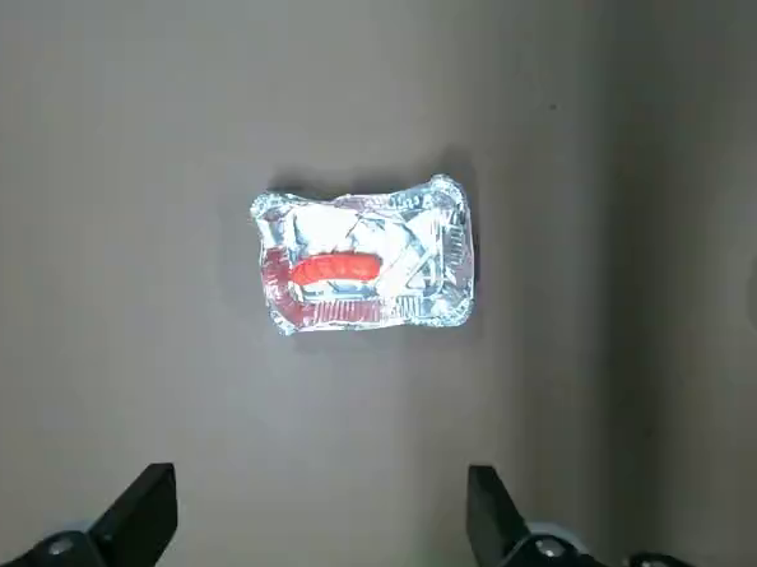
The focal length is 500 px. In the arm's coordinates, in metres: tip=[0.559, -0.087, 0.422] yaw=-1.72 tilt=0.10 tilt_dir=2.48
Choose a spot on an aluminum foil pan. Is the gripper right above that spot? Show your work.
Aluminum foil pan: at (384, 260)
Going straight down, the gripper lands at: (369, 278)
Error right in the image ~ 0.016 m
Error up in the image ~ 0.020 m
Image right, in the arm's axes = (cos(yaw), sin(yaw)) = (cos(-1.72), sin(-1.72)) = (-0.149, -0.989)
Image up, in the arm's axes = (-sin(yaw), cos(yaw)) = (0.989, -0.149)
Move = error right * image right + error up * image up = 0.016 * (-0.149, -0.989) + 0.020 * (0.989, -0.149) = (0.017, -0.019) m
Target = tip + move = (0.559, -0.087) + (0.017, -0.019) = (0.576, -0.106) m
Distance to move = sqrt(0.017**2 + (-0.019)**2) = 0.025 m
Lined up (within 0.02 m)? 0.025 >= 0.02, so no
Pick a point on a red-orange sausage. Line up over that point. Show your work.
Red-orange sausage: at (330, 266)
Going straight down, the gripper lands at: (369, 278)
Error right in the image ~ -0.043 m
Error up in the image ~ 0.013 m
Image right, in the arm's axes = (cos(yaw), sin(yaw)) = (cos(-1.72), sin(-1.72)) = (-0.149, -0.989)
Image up, in the arm's axes = (-sin(yaw), cos(yaw)) = (0.989, -0.149)
Move = error right * image right + error up * image up = -0.043 * (-0.149, -0.989) + 0.013 * (0.989, -0.149) = (0.019, 0.041) m
Target = tip + move = (0.559, -0.087) + (0.019, 0.041) = (0.578, -0.046) m
Distance to move = sqrt(0.019**2 + 0.041**2) = 0.045 m
Lined up before moving (within 0.02 m)? 0.045 >= 0.02, so no
